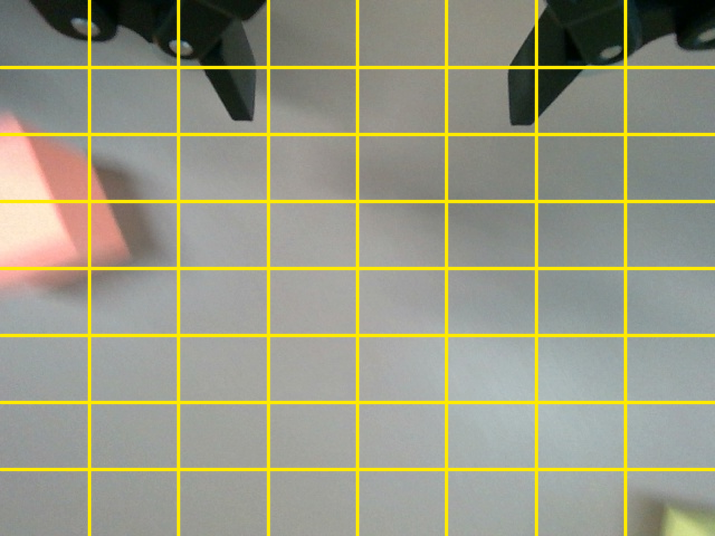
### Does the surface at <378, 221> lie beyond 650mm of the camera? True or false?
False.

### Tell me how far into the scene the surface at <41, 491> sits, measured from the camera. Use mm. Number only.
246

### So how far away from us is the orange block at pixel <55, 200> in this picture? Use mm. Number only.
193

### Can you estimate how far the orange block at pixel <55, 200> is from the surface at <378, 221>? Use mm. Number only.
167

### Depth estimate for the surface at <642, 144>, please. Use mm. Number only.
288

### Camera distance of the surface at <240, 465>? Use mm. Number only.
259

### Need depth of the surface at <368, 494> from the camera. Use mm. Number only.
267

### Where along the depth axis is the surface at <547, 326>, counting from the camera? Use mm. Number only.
280

